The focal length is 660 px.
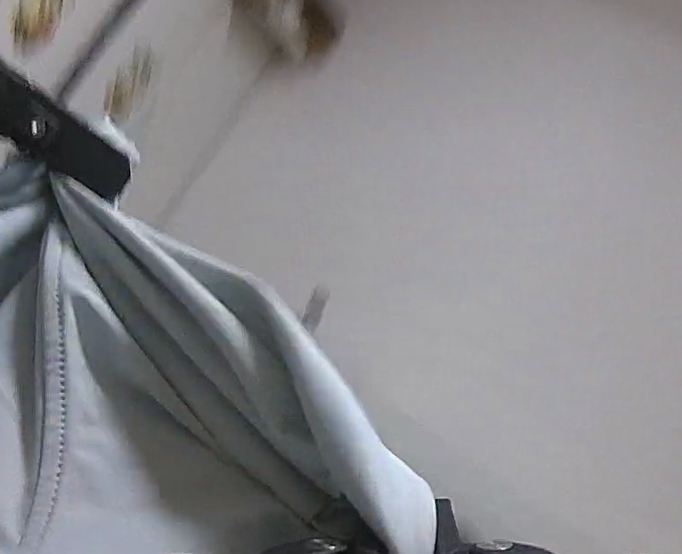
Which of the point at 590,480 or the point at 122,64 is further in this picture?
the point at 122,64

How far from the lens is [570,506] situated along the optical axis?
5.336ft

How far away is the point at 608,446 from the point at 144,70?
1876mm

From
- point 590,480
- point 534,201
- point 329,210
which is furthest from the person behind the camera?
point 329,210

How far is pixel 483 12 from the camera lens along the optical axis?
219.2 cm

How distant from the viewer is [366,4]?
2.396m

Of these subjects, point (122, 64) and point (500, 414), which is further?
point (122, 64)

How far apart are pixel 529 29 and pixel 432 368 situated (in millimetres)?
1203

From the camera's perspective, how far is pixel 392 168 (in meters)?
2.171

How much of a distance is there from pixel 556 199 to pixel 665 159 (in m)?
0.364

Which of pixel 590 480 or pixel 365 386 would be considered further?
pixel 365 386

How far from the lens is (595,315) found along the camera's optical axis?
1.767 meters

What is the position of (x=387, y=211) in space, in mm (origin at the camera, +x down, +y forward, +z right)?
(-213, 2132, 149)

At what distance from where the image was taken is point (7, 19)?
165.5 cm

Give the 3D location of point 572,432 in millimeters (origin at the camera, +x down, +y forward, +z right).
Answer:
(419, 1690, 632)

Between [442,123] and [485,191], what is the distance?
0.976ft

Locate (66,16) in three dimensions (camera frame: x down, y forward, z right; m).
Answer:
(-0.808, 1.789, -0.846)

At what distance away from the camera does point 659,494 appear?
1546mm

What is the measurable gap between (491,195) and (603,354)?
1.963ft

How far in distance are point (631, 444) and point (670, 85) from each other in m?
1.134

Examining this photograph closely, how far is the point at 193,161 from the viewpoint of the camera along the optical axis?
2550mm

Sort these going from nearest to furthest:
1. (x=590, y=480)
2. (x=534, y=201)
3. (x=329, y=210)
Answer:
(x=590, y=480) < (x=534, y=201) < (x=329, y=210)

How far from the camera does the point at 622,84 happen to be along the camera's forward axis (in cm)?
192.7
